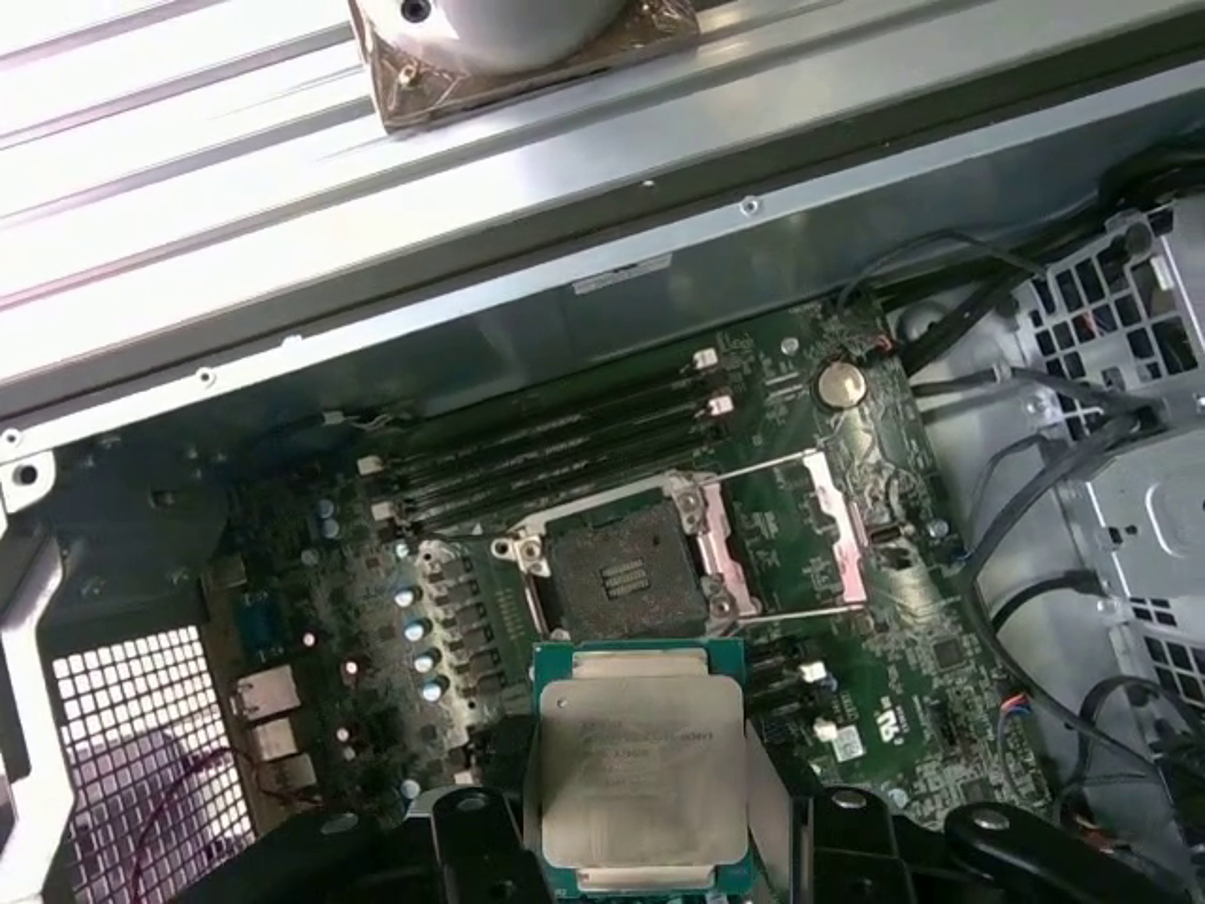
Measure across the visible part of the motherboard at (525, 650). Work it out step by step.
Actual span ≈ 30.3 cm
Edges: (242, 719), (961, 545)
Span in pixels = sqrt((961 - 242)^2 + (719 - 545)^2) = 740 px
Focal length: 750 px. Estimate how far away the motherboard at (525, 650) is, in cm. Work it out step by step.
Depth = focal length * actual span / span in pixels = 750 * 30.3 / 740 = 30.7 cm
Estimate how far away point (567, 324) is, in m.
0.258
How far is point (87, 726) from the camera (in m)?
0.220
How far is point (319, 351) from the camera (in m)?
0.180
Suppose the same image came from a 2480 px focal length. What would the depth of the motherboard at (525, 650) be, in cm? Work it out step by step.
Depth = focal length * actual span / span in pixels = 2480 * 30.3 / 740 = 101.5 cm
